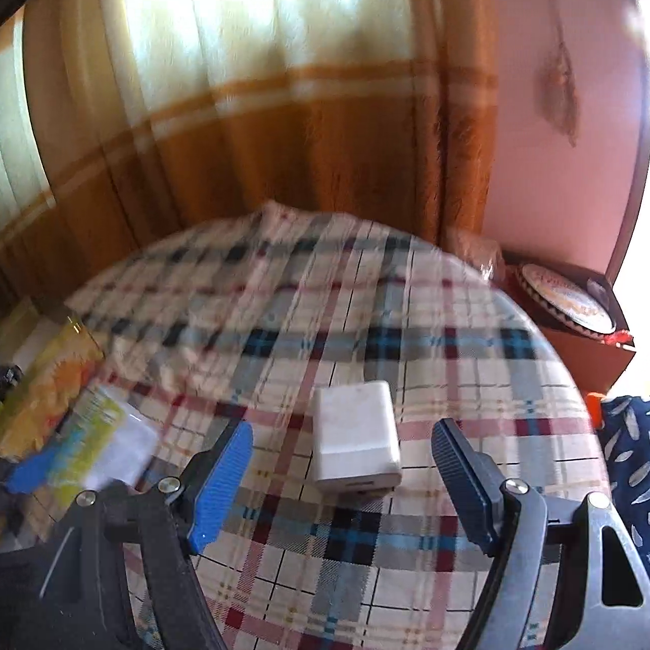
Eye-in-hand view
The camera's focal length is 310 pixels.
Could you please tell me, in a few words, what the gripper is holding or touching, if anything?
Nothing; its jaws are open.
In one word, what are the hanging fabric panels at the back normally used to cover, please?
Windows
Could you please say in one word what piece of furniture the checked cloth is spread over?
Table
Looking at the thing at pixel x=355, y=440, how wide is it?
3.6 centimetres or so.
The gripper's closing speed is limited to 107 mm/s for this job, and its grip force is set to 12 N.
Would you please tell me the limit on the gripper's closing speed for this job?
The gripper's closing speed is limited to 107 mm/s.
